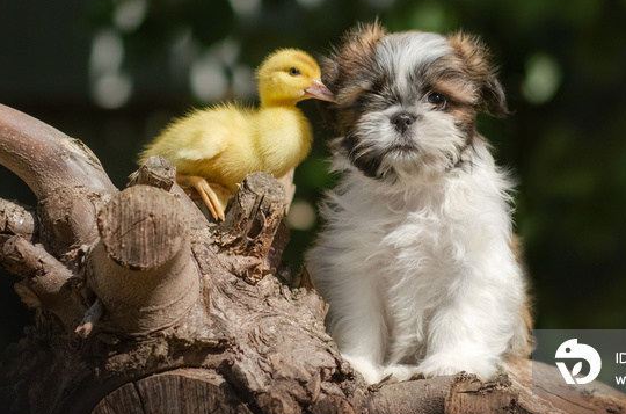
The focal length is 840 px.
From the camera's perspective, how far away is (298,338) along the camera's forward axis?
7.84ft

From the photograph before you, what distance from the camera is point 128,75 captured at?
4485 mm

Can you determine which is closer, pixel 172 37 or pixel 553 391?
pixel 553 391

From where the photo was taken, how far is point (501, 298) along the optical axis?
2.71 meters

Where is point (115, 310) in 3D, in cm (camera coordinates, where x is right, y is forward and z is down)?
(-50, 216, 26)

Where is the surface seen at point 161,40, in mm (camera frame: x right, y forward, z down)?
(-742, 4137, -820)

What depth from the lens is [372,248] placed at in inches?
109

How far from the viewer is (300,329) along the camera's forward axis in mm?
2431

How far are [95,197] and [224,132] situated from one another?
0.47 meters

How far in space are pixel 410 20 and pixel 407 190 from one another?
1.34 m

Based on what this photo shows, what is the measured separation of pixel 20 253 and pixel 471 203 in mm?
1380

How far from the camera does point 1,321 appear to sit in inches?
157

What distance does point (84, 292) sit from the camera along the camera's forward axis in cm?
227

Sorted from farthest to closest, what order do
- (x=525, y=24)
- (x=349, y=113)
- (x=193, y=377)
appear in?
1. (x=525, y=24)
2. (x=349, y=113)
3. (x=193, y=377)

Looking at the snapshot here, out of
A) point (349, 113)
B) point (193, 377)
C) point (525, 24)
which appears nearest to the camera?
point (193, 377)

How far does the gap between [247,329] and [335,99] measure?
80 cm

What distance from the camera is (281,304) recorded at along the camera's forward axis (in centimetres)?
251

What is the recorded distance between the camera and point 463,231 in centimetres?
268

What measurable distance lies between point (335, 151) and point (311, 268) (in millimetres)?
438

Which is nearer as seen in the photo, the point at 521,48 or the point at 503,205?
the point at 503,205

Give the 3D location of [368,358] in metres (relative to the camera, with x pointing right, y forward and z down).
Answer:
(0.18, 2.73, 0.49)

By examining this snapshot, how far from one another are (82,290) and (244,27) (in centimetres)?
217

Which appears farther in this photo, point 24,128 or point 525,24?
point 525,24
